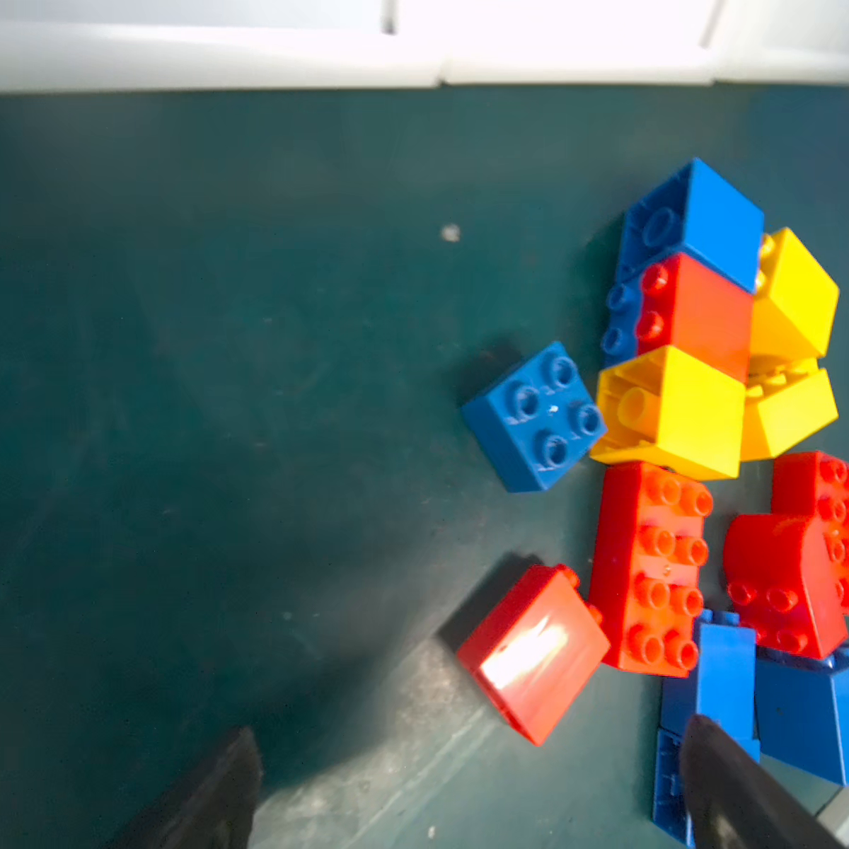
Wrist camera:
Which of the two, the yellow lego located at 671,405 or the blue lego located at 534,419, is closer to the gripper's fingertips right now?
blue lego
To land on the red lego located at 652,552, should the blue lego located at 534,419 move up or down on screen?
down
Looking at this image, is the gripper to the left of the red lego located at 652,552? Answer yes or no.
yes
Along the gripper's pointing axis, does a displacement of 4 inches bring the fingertips beyond the plane level with the red lego located at 652,552? Answer yes or no.
yes
